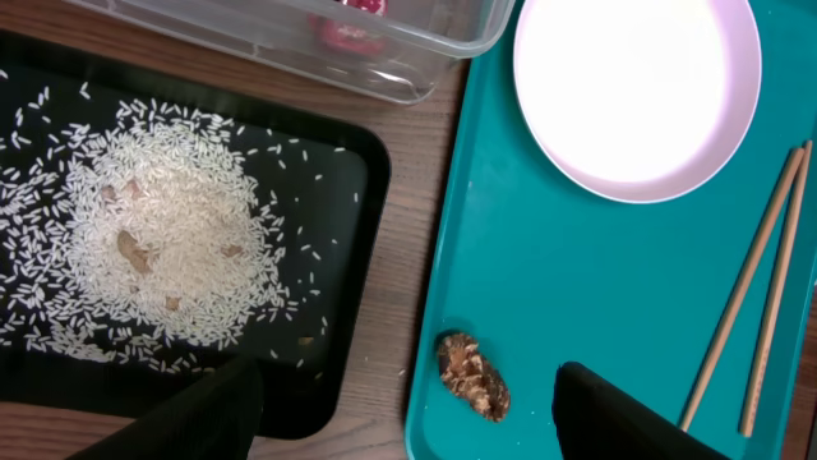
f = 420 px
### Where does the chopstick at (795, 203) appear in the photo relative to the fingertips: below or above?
above

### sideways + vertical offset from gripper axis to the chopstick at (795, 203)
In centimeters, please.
right by 30.7 cm, down by 5.2 cm

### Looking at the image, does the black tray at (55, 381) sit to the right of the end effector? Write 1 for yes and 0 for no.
0

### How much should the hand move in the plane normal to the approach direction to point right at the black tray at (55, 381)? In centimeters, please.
left by 21.1 cm, down by 11.6 cm

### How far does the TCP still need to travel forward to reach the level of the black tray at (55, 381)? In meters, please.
roughly 0.109 m

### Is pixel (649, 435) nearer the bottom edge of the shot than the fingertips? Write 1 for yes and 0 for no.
1

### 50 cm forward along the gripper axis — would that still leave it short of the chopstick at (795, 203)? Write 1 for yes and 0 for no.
0

